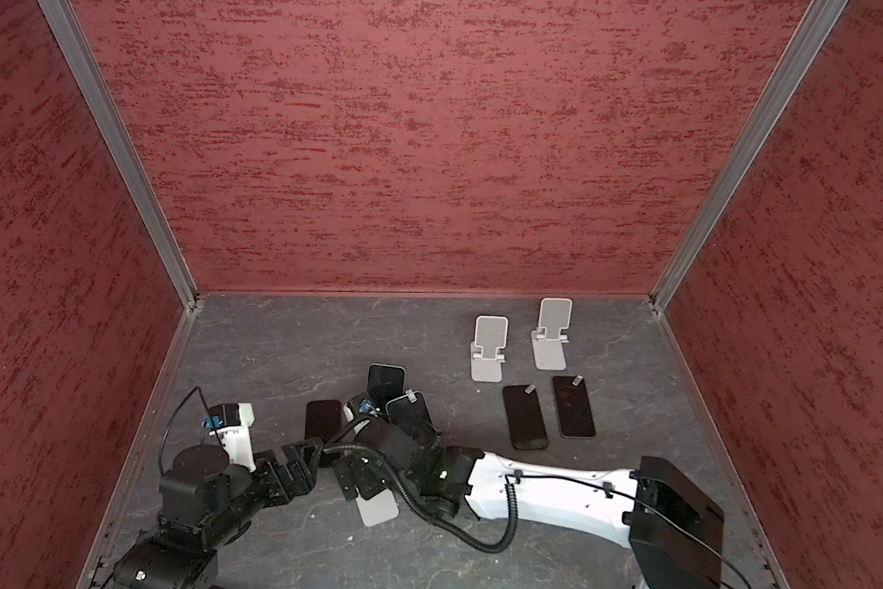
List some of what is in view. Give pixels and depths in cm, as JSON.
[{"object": "tilted black phone with tag", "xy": [408, 413], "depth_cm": 86.9}, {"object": "middle black phone with tag", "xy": [527, 425], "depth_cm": 100.3}]
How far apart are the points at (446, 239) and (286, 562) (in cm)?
73.3
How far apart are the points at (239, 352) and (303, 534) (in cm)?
45.4
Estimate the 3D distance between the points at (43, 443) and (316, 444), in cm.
44.5
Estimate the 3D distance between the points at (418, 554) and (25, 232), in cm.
79.8
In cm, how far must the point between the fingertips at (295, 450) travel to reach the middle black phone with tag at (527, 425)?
49.6
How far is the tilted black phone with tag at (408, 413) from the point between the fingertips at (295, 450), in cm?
22.3
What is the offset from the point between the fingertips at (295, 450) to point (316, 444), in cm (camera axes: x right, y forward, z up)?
3.7, -3.4, 1.5
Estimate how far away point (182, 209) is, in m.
1.08
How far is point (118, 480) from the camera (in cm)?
97.8
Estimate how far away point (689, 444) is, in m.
0.98
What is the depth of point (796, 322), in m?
0.84
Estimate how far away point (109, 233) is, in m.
0.94
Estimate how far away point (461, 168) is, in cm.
98.5
